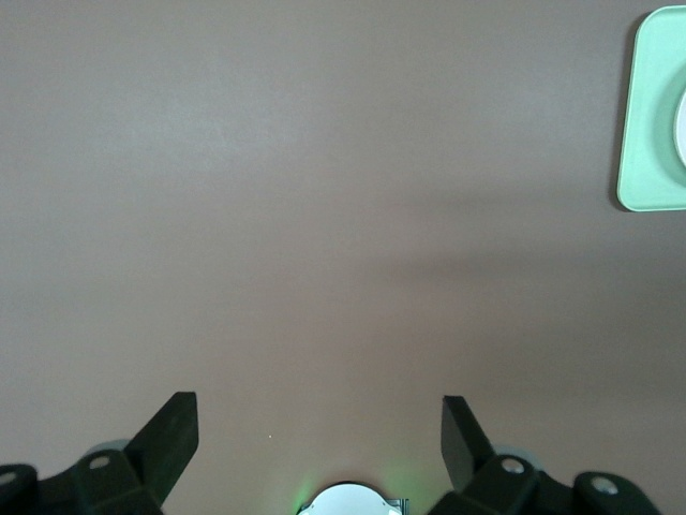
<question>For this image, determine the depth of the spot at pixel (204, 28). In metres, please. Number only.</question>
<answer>0.550</answer>
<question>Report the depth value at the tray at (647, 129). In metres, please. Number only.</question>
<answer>0.577</answer>
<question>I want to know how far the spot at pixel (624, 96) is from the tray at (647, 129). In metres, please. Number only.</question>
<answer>0.059</answer>
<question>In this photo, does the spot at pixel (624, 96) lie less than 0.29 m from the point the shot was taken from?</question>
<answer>Nope.</answer>
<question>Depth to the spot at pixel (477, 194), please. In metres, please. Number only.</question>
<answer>0.602</answer>
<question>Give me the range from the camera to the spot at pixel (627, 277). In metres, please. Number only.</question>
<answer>0.632</answer>
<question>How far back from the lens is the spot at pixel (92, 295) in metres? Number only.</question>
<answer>0.641</answer>
